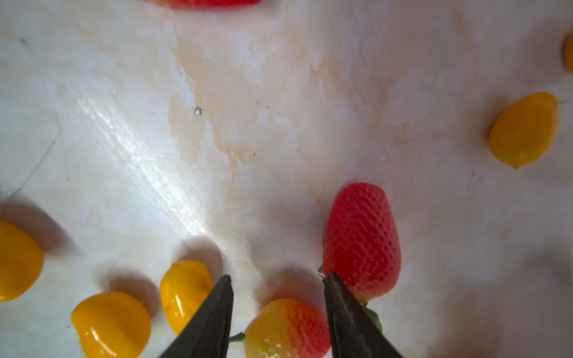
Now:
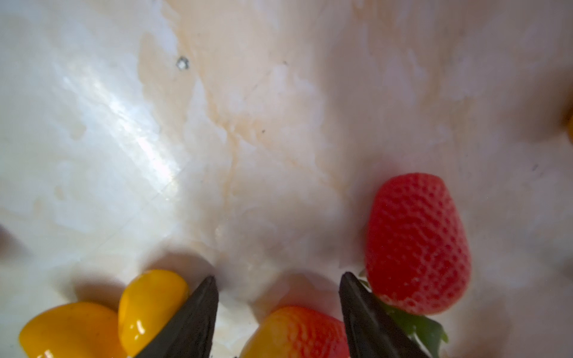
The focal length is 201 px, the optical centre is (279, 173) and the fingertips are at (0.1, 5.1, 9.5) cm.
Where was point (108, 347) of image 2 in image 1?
[137, 325]
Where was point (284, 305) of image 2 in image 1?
[280, 295]
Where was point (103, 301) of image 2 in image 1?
[130, 291]
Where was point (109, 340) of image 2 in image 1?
[138, 320]
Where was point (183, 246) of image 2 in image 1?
[196, 243]
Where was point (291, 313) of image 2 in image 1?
[286, 303]
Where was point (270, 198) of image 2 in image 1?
[262, 204]
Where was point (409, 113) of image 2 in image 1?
[361, 137]
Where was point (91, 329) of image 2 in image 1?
[124, 311]
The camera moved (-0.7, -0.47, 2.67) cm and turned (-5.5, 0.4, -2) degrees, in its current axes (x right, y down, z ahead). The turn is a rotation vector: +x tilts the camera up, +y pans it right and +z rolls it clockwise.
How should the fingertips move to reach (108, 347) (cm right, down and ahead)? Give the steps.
Match in image 1: (137, 325)
Lens distortion: small
With the camera's turn undone = (137, 325) rotated by (5.5, -0.4, 2) degrees = (139, 293)
Disparity in y = 293 - 347 = -54 px
Pixels from centre = 293 - 173 = 120 px
Depth = (focal length × move down - pixels from centre × move ahead) / disparity = (201 × (-0.47) - 120 × 2.67) / (-54) = (-94.47 - 320.4) / (-54) = -414.87 / (-54) = 7.7 cm
Right of the camera ≈ -6.5 cm
Down from the camera ≈ 6.2 cm
From the fingertips = (right, down, depth) - fingertips = (-6.5, 6.2, 7.7) - (0.1, 5.1, 9.5) = (-6.6, 1.1, -1.8) cm
Between the fingers? no
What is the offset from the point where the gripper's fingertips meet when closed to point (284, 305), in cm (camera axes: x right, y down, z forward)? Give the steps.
Match in image 1: (280, 295)
Lens distortion: small
With the camera's turn undone = (280, 295) rotated by (5.5, -0.4, 2) degrees = (275, 270)
Disparity in y = 270 - 305 = -35 px
Pixels from centre = 270 - 173 = 97 px
Depth = (focal length × move down - pixels from centre × move ahead) / disparity = (201 × (-0.47) - 97 × 2.67) / (-35) = (-94.47 - 258.99) / (-35) = -353.46 / (-35) = 10.1 cm
Right of the camera ≈ 0.2 cm
Down from the camera ≈ 6.2 cm
From the fingertips = (right, down, depth) - fingertips = (0.2, 6.2, 10.1) - (0.1, 5.1, 9.5) = (0.1, 1.1, 0.6) cm
Between the fingers? maybe
